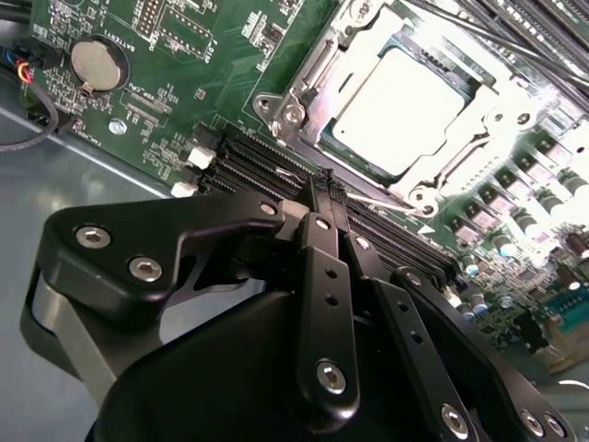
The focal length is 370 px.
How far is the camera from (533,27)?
0.429 ft

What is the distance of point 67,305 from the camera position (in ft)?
0.225

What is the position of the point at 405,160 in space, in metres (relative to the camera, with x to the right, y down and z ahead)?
(0.049, -0.026, 0.160)

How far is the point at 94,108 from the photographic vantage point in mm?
164

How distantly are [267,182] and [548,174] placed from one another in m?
0.126

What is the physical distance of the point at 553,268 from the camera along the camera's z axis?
0.642 feet

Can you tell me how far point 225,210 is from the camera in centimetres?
10.1

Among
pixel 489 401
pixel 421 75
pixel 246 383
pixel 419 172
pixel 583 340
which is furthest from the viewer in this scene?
pixel 583 340

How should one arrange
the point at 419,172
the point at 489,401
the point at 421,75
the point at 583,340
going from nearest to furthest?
1. the point at 489,401
2. the point at 421,75
3. the point at 419,172
4. the point at 583,340

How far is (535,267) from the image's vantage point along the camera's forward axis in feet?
0.645

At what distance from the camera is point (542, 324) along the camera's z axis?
0.705 ft

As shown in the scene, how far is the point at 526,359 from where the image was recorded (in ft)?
0.695

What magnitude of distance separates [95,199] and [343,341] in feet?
0.432

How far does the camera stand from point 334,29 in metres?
0.133

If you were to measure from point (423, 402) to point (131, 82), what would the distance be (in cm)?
16.0

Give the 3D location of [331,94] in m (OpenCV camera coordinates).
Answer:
(0.015, -0.050, 0.145)

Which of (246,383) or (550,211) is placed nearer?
(246,383)

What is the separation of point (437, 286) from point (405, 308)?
0.367 ft

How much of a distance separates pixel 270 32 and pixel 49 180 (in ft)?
0.357

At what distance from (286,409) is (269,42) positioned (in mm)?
130

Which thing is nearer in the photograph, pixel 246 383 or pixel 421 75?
pixel 246 383

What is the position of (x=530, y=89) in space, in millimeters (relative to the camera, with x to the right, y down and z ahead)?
(95, -52, 144)

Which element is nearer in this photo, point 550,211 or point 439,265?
point 550,211
